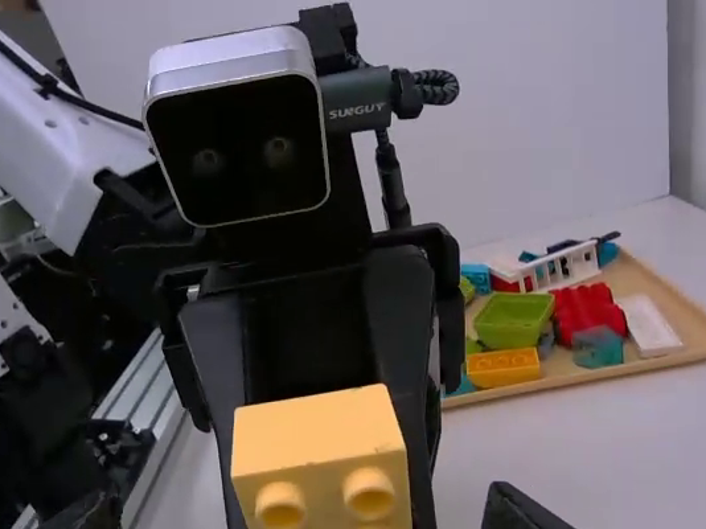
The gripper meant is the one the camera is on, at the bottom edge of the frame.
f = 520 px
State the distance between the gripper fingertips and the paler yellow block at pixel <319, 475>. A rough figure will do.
9 mm

